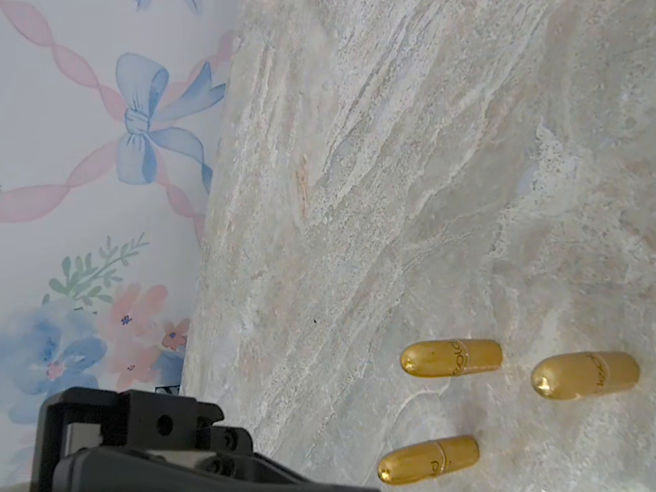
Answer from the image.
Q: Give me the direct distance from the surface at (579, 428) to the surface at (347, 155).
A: Approximately 10.3 in.
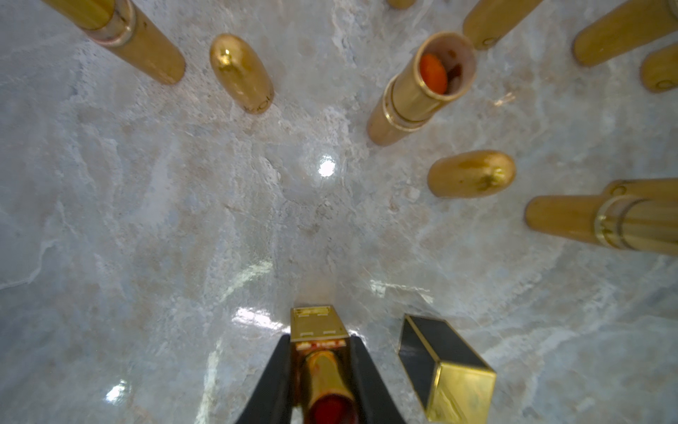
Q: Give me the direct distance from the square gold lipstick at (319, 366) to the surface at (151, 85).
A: Approximately 5.6 in.
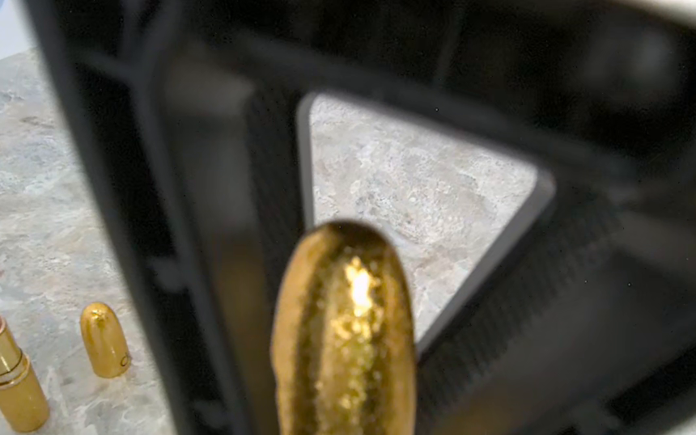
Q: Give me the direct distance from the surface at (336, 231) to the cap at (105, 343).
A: Approximately 9.5 in.
